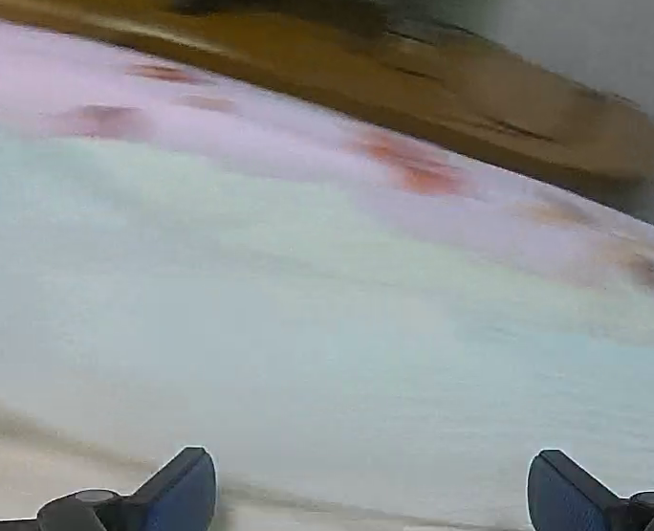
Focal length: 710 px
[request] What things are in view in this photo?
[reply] Two dark gripper fingers, a broad pale surface that looks like fabric, and a brown object along the top edge are in view.
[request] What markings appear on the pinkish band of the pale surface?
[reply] The pinkish band bears blurry reddish and brownish patches.
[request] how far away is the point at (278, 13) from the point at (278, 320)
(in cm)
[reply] ~65.8 cm.
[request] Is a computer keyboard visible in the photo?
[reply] No, there is none.
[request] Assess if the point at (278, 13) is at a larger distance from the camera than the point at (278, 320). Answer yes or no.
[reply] Yes.
